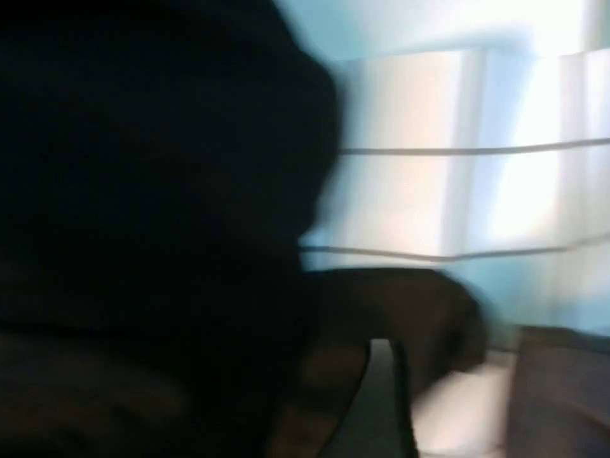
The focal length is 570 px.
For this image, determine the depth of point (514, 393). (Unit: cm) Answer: 20.1
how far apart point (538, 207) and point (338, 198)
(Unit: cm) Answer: 7.5
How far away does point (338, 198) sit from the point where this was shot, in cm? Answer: 22.3
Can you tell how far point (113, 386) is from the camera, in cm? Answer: 16.4
